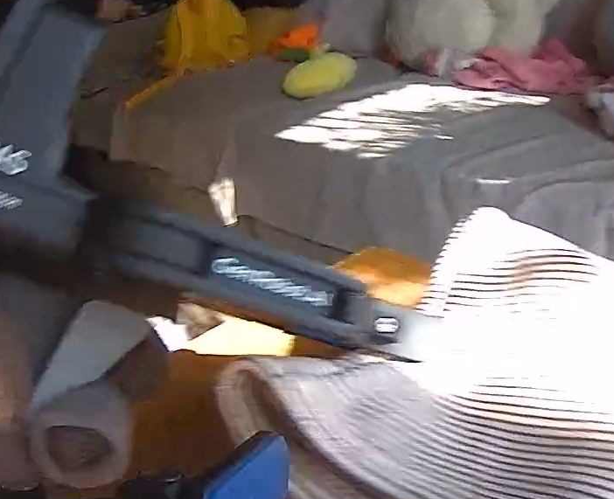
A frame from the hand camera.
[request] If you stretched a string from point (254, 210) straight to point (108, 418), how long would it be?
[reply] 47.4 in
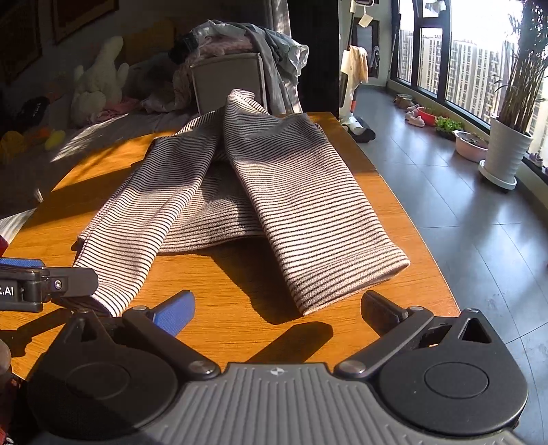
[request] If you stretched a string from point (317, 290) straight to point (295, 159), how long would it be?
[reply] 6.3 in
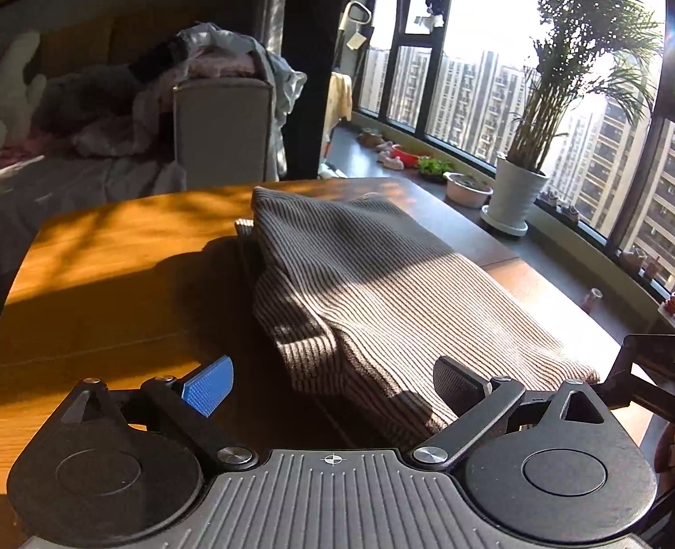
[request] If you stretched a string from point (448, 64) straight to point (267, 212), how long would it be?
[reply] 114.7 in
